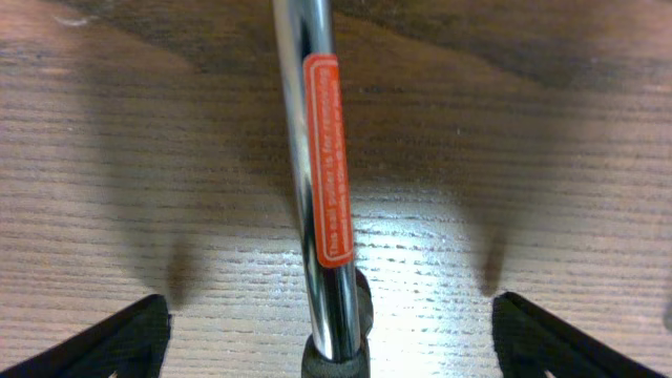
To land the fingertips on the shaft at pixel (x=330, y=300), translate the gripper 0.0 centimetres to the left, 2.7 centimetres up and 2.4 centimetres back.
